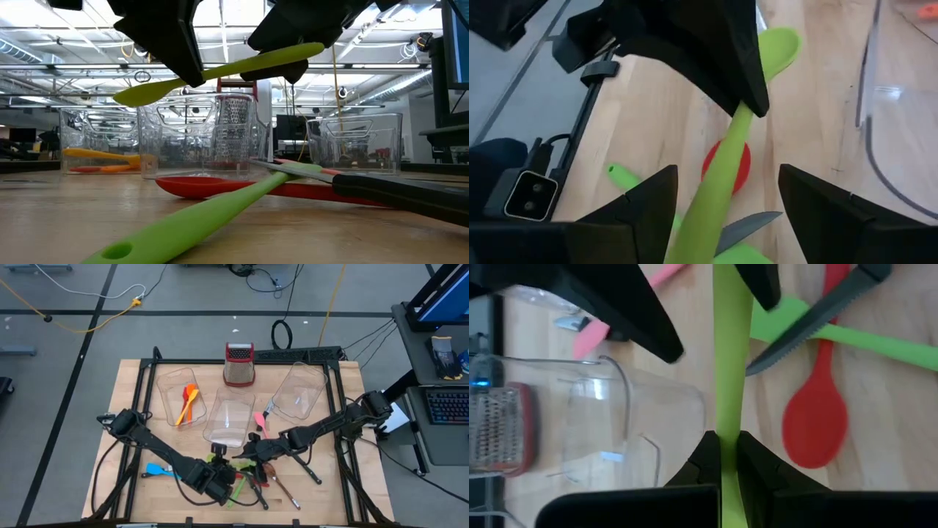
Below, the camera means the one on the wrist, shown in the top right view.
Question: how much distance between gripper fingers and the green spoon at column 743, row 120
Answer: 1.3 in

